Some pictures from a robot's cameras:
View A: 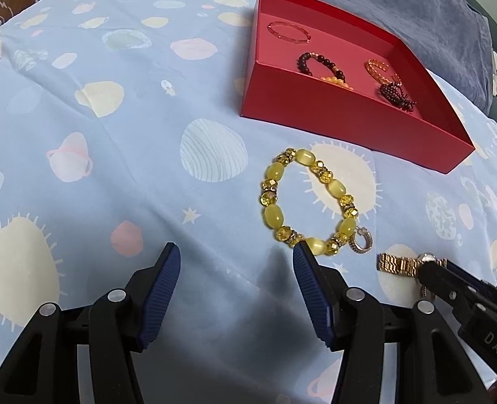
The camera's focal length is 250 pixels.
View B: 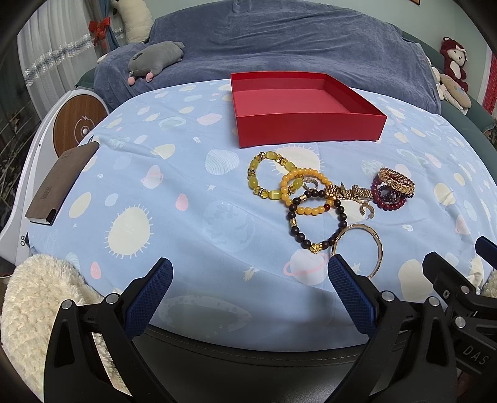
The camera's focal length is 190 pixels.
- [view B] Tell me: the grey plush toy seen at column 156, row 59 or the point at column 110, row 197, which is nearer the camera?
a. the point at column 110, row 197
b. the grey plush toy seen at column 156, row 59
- a. the point at column 110, row 197
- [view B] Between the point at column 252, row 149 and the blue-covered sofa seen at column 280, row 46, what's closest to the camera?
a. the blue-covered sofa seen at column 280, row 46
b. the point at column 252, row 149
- b. the point at column 252, row 149
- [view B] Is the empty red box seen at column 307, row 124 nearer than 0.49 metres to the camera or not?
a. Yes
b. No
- a. Yes
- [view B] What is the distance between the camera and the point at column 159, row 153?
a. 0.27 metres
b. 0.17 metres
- a. 0.27 metres
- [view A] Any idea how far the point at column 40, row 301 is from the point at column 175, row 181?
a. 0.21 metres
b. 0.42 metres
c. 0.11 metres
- c. 0.11 metres
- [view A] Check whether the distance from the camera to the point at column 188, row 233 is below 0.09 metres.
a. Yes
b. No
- b. No
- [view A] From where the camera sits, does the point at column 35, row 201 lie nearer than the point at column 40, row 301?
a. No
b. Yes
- a. No
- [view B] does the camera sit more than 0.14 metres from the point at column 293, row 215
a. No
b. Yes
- b. Yes
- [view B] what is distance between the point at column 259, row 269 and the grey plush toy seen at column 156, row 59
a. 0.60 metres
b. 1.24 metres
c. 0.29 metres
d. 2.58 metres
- b. 1.24 metres
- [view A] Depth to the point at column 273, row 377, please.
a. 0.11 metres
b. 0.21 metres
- a. 0.11 metres
